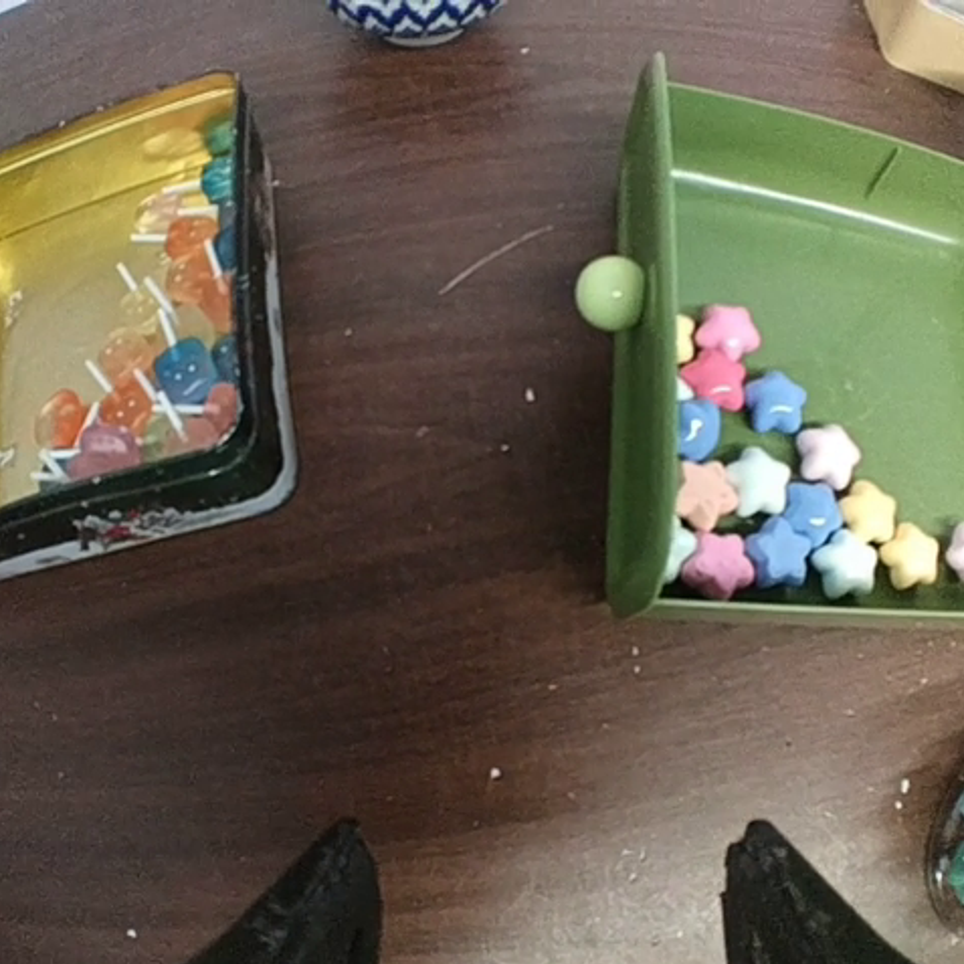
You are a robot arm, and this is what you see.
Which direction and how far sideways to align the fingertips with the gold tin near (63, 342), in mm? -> For the gold tin near (63, 342): 199 mm to the left.
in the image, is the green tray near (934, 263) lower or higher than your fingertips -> In the image, the green tray near (934, 263) appears higher than the fingertips.
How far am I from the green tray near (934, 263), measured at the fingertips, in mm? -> Something like 300 mm.
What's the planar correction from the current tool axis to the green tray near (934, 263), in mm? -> Aligning the claw with the green tray near (934, 263) in the gripper's frame takes 178 mm to the right and 79 mm up.
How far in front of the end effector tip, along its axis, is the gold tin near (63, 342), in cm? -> That'd be 16.7 cm.
